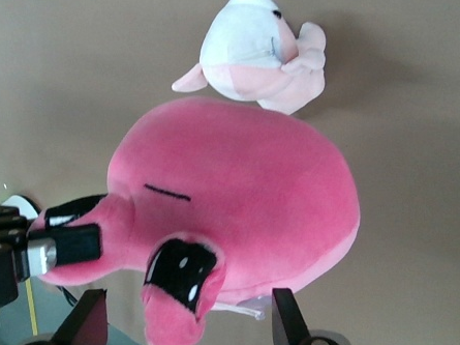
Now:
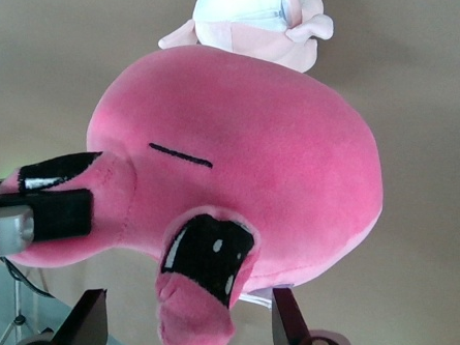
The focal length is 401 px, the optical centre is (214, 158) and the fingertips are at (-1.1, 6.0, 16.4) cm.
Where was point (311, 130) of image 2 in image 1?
[275, 164]
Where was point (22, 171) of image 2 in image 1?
[47, 212]
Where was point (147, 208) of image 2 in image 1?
[143, 236]
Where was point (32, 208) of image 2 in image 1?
[54, 240]
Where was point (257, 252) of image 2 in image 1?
[223, 267]
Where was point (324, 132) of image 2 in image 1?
[287, 164]
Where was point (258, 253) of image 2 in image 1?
[225, 268]
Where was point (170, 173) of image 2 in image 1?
[159, 207]
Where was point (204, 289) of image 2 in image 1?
[169, 296]
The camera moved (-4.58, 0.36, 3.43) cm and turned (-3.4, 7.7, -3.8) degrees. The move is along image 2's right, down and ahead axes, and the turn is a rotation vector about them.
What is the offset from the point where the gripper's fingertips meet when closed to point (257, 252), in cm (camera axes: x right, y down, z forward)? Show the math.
Same point in image 1: (223, 267)
Lens distortion: small
Corrected for the turn = (223, 267) rotated by (3.4, -7.7, 3.8) degrees = (163, 241)
Disparity in x = 163 − 257 = -94 px
Pixels from centre = 163 − 214 = -51 px
Depth = (focal length × move right − pixels from centre × move ahead) / disparity = (401 × (-4.58) − (-51) × 3.43) / (-94) = (-1836.58 − (-174.93)) / (-94) = -1661.65 / (-94) = 17.7 cm
Right of the camera = (x − centre x) × depth / focal length = (257 − 214) × 17.7 / 401 = 1.9 cm
Down from the camera = (y − centre y) × depth / focal length = (252 − 158) × 17.7 / 401 = 4.1 cm
Offset = (right, down, depth) − fingertips = (1.9, 4.1, 17.7) − (-1.1, 6.0, 16.4) = (3.0, -1.9, 1.3) cm
Between the fingers? maybe
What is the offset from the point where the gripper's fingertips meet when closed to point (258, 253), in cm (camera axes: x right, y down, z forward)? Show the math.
Same point in image 1: (225, 268)
Lens distortion: small
Corrected for the turn = (225, 268) rotated by (3.4, -7.7, 3.8) degrees = (165, 242)
Disparity in x = 165 − 258 = -93 px
Pixels from centre = 165 − 214 = -49 px
Depth = (focal length × move right − pixels from centre × move ahead) / disparity = (401 × (-4.58) − (-49) × 3.43) / (-93) = (-1836.58 − (-168.07)) / (-93) = -1668.51 / (-93) = 17.9 cm
Right of the camera = (x − centre x) × depth / focal length = (258 − 214) × 17.9 / 401 = 2.0 cm
Down from the camera = (y − centre y) × depth / focal length = (253 − 158) × 17.9 / 401 = 4.2 cm
Offset = (right, down, depth) − fingertips = (2.0, 4.2, 17.9) − (-1.1, 6.0, 16.4) = (3.1, -1.8, 1.5) cm
Between the fingers? no
